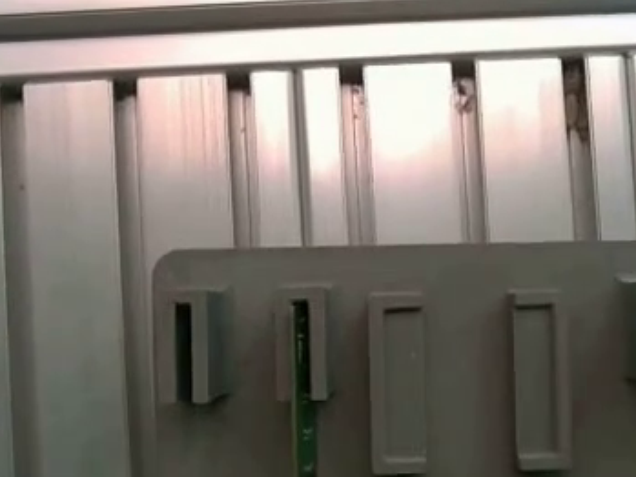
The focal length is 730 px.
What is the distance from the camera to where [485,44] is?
0.258 meters

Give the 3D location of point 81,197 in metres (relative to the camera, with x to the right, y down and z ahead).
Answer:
(-0.082, -0.014, 0.263)

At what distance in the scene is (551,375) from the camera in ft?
0.748

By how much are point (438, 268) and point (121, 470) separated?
0.129 m

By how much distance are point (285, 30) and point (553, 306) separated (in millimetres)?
135

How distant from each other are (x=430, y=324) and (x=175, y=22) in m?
0.141

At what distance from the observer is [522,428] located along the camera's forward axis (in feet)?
0.743

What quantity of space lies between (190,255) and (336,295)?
0.169 ft

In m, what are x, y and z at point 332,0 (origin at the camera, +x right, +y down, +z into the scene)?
(0.006, -0.084, 0.263)

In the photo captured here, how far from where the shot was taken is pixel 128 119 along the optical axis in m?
0.270

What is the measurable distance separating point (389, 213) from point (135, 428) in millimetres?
115

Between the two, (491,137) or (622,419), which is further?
(491,137)

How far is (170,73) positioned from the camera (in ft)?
0.880

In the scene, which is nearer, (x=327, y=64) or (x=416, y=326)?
(x=416, y=326)

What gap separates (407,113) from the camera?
0.258 m

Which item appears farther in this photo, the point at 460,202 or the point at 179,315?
the point at 460,202

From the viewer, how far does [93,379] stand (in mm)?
255

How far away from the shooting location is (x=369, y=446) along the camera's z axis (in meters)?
0.237

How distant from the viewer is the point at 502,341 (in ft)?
0.777

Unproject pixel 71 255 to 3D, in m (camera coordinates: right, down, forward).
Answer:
(-0.085, 0.007, 0.261)

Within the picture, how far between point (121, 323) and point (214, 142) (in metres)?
0.071
